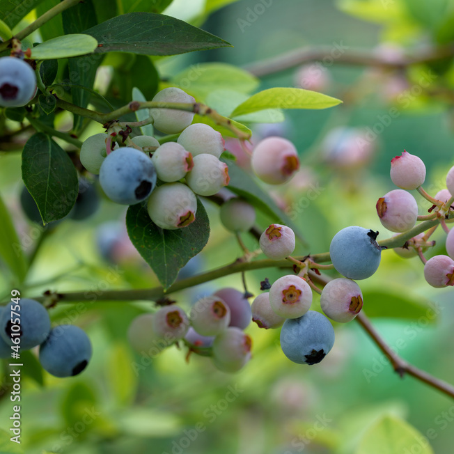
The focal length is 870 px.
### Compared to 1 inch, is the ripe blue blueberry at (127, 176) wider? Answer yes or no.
no

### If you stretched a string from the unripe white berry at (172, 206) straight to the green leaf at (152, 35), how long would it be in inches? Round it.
around 2 inches

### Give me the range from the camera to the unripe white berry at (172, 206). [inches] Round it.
around 9 inches

